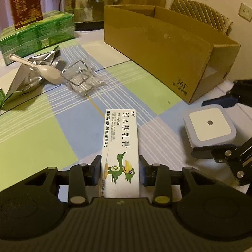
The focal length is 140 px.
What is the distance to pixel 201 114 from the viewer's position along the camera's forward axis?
0.562 ft

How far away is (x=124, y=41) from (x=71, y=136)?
26.8 centimetres

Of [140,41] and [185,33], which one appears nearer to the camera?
[185,33]

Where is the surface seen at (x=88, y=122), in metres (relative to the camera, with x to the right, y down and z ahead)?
(-0.057, -0.006, 0.217)

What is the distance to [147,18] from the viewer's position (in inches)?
8.70

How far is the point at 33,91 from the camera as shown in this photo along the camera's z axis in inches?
9.74

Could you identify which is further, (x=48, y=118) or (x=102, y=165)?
(x=48, y=118)

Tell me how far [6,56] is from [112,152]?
0.427 metres

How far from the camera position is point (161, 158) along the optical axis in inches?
7.54

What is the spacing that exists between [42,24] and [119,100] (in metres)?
0.350

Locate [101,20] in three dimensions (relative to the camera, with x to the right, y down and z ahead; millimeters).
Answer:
(-92, -406, 447)

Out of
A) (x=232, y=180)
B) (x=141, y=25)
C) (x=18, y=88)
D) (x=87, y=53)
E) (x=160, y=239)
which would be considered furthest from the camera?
(x=87, y=53)

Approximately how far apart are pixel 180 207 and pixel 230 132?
0.450 feet

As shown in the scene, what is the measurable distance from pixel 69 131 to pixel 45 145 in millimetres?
42

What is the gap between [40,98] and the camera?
238 mm

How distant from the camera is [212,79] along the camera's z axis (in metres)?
0.252

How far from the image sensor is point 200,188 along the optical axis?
0.214 ft

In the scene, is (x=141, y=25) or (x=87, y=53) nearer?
(x=141, y=25)

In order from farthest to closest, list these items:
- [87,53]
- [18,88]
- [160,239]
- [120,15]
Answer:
[87,53] → [120,15] → [18,88] → [160,239]

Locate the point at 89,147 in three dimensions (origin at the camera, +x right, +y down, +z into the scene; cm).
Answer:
(-4.9, 2.9, 19.2)

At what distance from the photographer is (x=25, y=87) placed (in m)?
0.214

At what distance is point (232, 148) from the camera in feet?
0.379

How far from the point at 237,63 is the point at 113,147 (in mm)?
910
